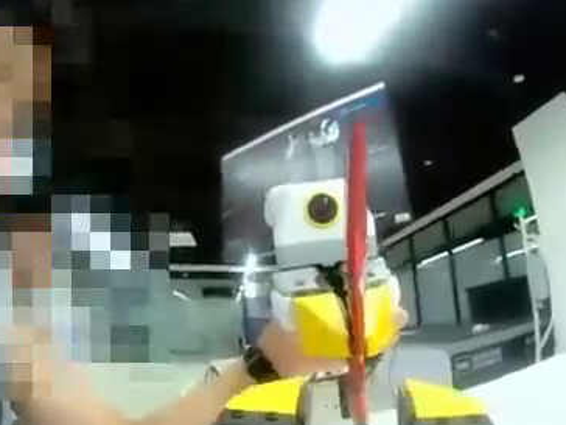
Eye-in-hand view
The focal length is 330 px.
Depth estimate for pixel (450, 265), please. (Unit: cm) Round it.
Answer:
422 cm
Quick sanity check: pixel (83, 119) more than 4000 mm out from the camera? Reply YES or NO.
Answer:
NO
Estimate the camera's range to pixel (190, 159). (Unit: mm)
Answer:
3287 mm
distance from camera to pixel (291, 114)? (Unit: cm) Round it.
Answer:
269 cm
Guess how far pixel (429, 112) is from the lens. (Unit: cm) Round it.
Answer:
254 cm
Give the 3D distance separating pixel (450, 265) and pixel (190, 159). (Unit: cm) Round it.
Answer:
369 cm
